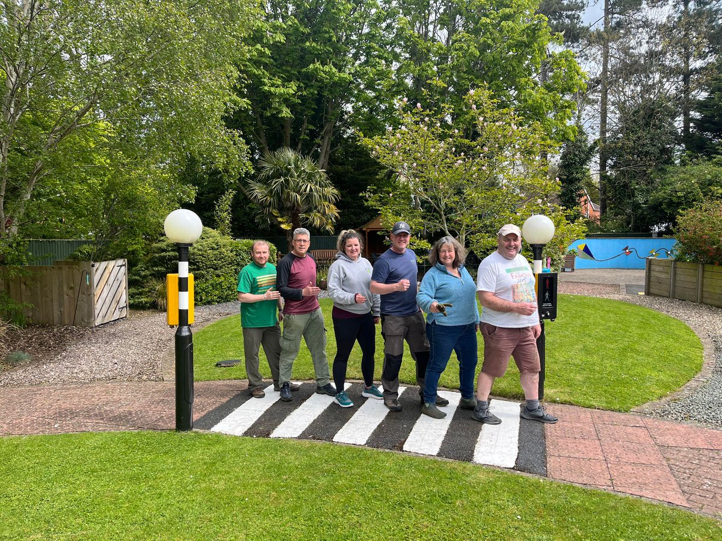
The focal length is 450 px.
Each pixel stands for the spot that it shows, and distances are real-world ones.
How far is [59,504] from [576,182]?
27.9 meters

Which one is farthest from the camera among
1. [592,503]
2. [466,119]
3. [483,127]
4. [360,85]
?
[360,85]

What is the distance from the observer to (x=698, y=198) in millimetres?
22609

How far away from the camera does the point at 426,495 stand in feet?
9.81

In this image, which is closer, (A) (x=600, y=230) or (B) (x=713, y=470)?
(B) (x=713, y=470)

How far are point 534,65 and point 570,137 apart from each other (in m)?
3.22

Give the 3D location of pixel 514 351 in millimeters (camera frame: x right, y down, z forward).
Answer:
(1404, 745, 4145)

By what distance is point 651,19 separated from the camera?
30.0 metres

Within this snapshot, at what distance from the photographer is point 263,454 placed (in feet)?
11.9

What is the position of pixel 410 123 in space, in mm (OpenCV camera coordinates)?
(1256, -3723, 11484)

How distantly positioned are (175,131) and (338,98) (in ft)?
40.4

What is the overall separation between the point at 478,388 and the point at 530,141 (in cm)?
838

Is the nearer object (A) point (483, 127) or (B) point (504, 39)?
(A) point (483, 127)

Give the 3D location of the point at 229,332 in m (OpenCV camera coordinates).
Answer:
(-2.54, 1.20, 8.77)

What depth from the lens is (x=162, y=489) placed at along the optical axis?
3105mm

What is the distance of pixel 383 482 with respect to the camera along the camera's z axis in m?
3.15

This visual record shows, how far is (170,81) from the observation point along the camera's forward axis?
26.5 feet

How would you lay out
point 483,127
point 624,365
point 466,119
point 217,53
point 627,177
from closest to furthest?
point 624,365, point 217,53, point 483,127, point 466,119, point 627,177

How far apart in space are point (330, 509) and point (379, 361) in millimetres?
3813

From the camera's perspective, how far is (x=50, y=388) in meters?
5.75

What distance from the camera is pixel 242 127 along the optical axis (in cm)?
2036

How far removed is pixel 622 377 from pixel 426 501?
3.95 metres
